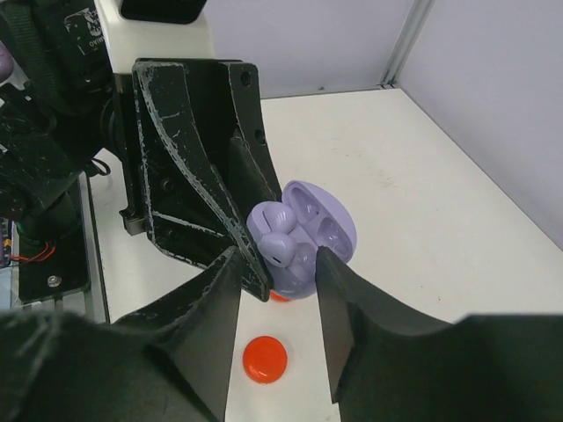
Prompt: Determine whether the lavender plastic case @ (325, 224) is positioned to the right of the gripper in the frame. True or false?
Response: true

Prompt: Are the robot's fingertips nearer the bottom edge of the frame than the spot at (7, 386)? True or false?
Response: false

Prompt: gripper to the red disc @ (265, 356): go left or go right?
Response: left

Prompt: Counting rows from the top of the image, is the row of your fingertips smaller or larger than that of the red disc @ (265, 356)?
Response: smaller

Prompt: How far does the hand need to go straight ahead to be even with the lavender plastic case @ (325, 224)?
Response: 1.4 cm

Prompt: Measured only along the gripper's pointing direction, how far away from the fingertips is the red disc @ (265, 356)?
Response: 3.4 cm

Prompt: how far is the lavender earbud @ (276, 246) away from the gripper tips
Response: 0.4 cm

